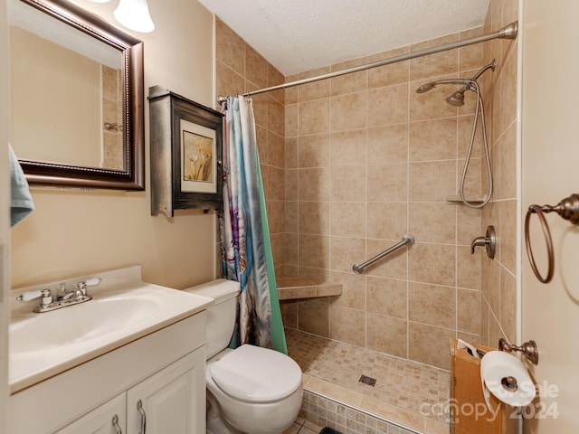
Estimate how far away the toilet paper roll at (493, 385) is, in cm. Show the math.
Opposite edges: (508, 352), (509, 405)
True size ~ 14.9 cm
Size in pixels = sqrt((509 - 508)**2 + (405 - 352)**2) = 53 px
Focal length ~ 260 px
Distance from the camera = focal length * true size / size in pixels = 260 * 14.9 / 53 = 73.1 cm
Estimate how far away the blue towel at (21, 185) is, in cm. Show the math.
Opposite edges: (10, 144), (12, 227)
True size ~ 23.4 cm
Size in pixels = sqrt((12 - 10)**2 + (227 - 144)**2) = 83 px
Distance from the camera = focal length * true size / size in pixels = 260 * 23.4 / 83 = 73.3 cm
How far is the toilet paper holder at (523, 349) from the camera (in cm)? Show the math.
Opposite edges: (499, 339), (538, 356)
True size ~ 12.7 cm
Size in pixels = sqrt((538 - 499)**2 + (356 - 339)**2) = 43 px
Distance from the camera = focal length * true size / size in pixels = 260 * 12.7 / 43 = 76.8 cm
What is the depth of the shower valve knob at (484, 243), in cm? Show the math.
Opposite edges: (490, 225), (490, 259)
True size ~ 18.2 cm
Size in pixels = 259 - 225 = 34 px
Distance from the camera = focal length * true size / size in pixels = 260 * 18.2 / 34 = 139.2 cm
